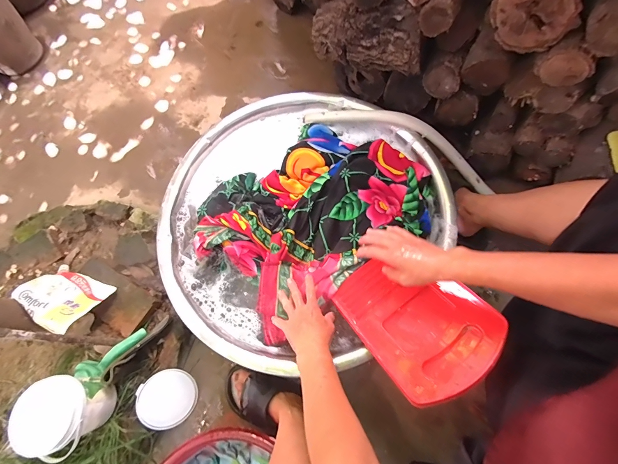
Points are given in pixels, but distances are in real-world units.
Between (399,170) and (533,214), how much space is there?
0.871 feet

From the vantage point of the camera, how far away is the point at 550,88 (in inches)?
23.20

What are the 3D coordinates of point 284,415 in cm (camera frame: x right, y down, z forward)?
(-4.9, 36.3, 57.1)

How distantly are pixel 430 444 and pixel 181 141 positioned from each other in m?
1.058

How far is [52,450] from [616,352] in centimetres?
89.7

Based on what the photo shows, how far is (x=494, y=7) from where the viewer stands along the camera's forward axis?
0.527 m

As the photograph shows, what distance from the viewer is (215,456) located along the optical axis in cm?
57.7

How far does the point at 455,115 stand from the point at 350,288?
535 mm

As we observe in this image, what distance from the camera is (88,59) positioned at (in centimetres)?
106.1

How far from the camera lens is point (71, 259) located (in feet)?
2.585

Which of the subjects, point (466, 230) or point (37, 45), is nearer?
point (466, 230)

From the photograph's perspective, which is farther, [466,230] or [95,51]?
[95,51]

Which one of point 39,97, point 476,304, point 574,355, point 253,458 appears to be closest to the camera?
point 574,355

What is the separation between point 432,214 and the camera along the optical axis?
25.25 inches

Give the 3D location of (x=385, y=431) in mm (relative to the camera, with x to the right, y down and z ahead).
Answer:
(167, 434, 628)

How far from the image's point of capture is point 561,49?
52.2 centimetres

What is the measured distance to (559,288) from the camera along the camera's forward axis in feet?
1.120

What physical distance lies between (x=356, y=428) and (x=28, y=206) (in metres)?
1.111

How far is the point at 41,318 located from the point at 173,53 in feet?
3.091

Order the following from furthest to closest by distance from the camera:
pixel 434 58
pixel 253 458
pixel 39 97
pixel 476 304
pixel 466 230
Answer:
pixel 39 97, pixel 466 230, pixel 434 58, pixel 253 458, pixel 476 304

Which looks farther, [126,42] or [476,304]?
[126,42]

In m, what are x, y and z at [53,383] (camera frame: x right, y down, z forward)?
(-0.503, 0.298, 0.567)

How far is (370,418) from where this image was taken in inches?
25.11
